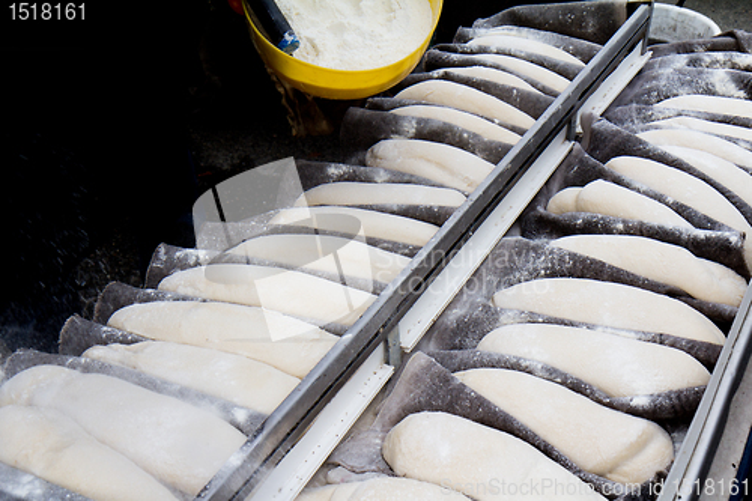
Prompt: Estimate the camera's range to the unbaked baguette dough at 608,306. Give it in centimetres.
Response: I'd say 115.6 centimetres.

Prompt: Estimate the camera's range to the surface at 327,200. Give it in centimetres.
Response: I'd say 142.3 centimetres.

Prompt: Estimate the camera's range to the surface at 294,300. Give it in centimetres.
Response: I'd say 118.8 centimetres.

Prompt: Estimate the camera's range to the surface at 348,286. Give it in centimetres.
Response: I'd say 120.4 centimetres.

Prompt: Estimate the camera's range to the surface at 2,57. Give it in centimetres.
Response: I'd say 143.9 centimetres.

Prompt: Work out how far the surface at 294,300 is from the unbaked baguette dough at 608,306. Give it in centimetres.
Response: That's roughly 44.7 centimetres.

